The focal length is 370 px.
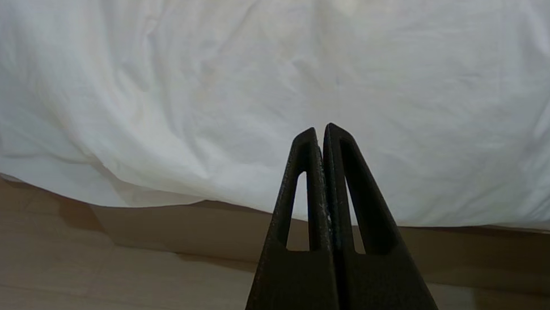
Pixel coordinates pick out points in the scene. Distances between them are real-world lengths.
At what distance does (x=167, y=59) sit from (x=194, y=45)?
30mm

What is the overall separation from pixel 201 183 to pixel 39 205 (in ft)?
2.778

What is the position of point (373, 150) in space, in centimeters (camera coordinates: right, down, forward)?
(9.4, -0.4, 34.5)

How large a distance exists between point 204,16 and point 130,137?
0.143 meters

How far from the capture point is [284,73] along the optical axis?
1.218 feet

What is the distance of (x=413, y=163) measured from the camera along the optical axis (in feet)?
1.119

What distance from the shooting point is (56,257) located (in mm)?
882

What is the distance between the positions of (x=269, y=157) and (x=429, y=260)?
480mm

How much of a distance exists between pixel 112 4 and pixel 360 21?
0.846 ft

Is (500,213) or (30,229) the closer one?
(500,213)

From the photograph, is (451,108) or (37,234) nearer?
(451,108)

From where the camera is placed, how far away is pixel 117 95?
0.365 m

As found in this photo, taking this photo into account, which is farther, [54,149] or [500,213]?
[54,149]

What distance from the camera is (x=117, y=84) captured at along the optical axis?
370 millimetres

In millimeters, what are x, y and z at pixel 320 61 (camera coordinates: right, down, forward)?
(46, -92, 366)

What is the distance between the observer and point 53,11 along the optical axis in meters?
0.377

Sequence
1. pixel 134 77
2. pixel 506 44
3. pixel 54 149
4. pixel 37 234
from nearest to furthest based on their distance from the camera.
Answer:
pixel 506 44
pixel 134 77
pixel 54 149
pixel 37 234

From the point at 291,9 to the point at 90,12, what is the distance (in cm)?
20.8

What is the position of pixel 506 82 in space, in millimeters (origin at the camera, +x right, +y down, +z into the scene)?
(210, -65, 325)

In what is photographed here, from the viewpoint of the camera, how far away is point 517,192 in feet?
1.176

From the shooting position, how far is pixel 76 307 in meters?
0.794

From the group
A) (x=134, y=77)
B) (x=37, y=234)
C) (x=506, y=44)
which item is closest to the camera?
(x=506, y=44)

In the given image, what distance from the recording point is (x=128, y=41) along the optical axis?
0.381 metres
